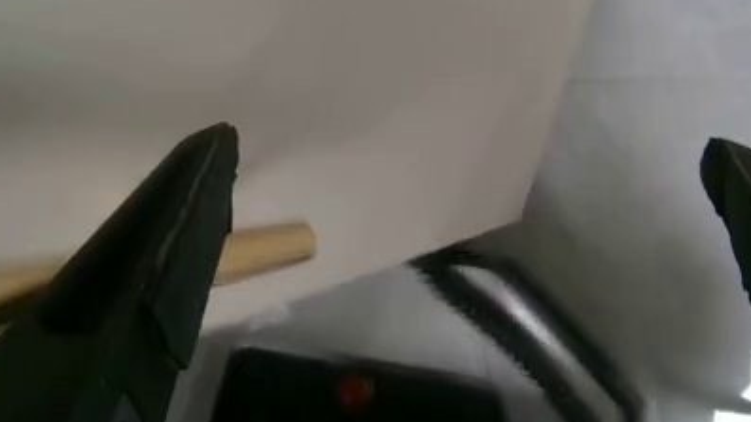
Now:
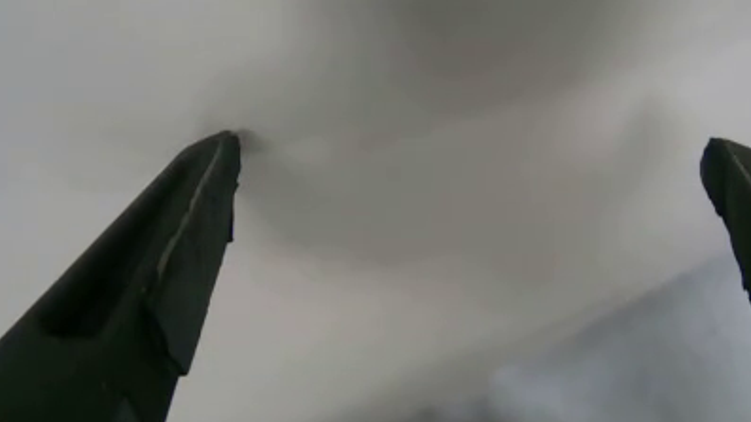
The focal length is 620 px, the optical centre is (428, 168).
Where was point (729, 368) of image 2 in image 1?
out of view
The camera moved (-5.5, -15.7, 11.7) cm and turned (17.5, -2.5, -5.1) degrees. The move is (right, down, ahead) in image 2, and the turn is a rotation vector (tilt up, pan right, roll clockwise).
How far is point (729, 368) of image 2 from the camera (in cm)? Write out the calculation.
Same point in image 1: out of view, so can't triangulate
Depth ≈ 58.8 cm
